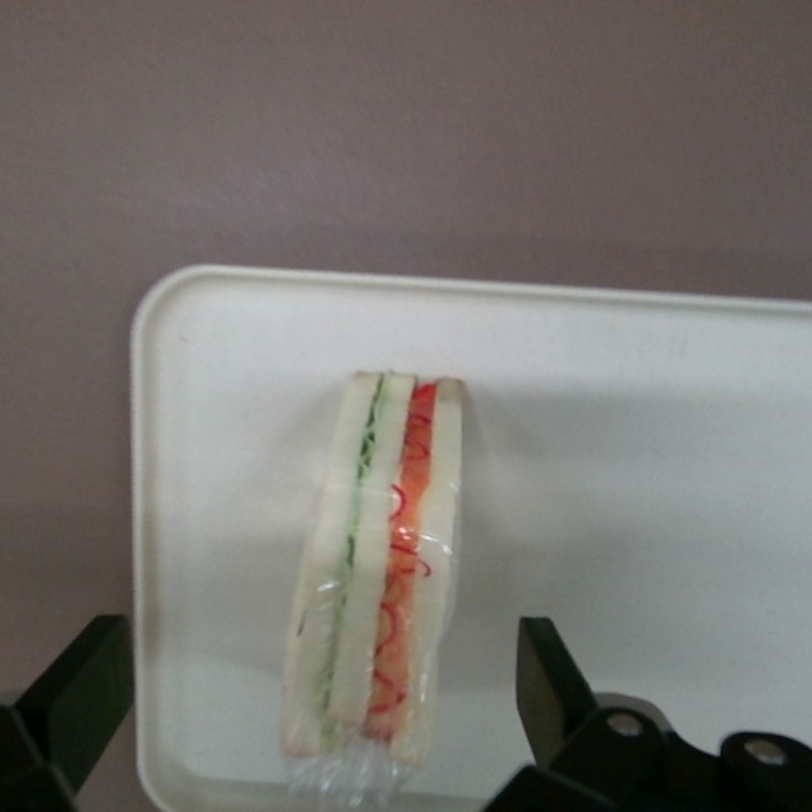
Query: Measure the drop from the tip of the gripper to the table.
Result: Approx. 130 millimeters
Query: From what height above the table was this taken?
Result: Approx. 281 millimeters
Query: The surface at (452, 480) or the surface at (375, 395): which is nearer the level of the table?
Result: The surface at (375, 395)
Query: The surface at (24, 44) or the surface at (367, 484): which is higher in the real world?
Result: The surface at (367, 484)
